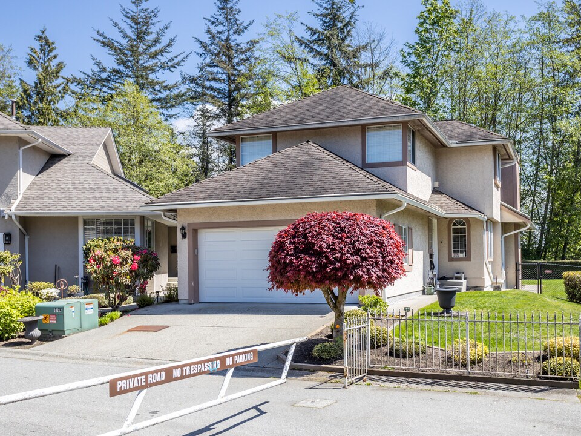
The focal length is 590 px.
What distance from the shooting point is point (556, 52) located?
38843 mm

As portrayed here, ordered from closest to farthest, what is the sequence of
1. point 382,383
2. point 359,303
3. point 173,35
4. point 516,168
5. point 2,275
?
point 382,383, point 359,303, point 2,275, point 516,168, point 173,35

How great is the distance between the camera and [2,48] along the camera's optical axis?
1675 inches

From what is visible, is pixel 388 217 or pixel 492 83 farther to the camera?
pixel 492 83

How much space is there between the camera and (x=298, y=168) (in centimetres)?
1764

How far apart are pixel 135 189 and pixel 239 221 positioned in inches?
239

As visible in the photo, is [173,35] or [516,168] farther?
[173,35]

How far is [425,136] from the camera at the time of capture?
2120cm

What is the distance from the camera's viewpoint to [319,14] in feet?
139

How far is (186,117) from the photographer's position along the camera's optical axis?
146ft

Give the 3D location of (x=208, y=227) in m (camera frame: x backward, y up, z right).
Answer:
(-17.52, -0.28, -2.44)

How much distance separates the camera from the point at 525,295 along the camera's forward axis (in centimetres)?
1941

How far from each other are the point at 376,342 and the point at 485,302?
7588mm

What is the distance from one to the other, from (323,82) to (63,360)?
3130cm

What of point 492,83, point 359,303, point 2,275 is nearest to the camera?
point 359,303

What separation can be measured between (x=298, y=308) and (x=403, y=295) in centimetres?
407

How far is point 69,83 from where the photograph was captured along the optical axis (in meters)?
42.8

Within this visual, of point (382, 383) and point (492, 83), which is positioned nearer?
point (382, 383)

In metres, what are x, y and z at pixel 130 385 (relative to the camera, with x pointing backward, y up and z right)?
(-5.54, -1.58, -1.51)

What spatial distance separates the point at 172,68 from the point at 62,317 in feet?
114

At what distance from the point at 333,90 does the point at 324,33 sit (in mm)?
20587

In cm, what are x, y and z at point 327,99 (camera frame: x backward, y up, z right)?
(-2171, 435, 137)

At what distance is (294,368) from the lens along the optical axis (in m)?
10.4
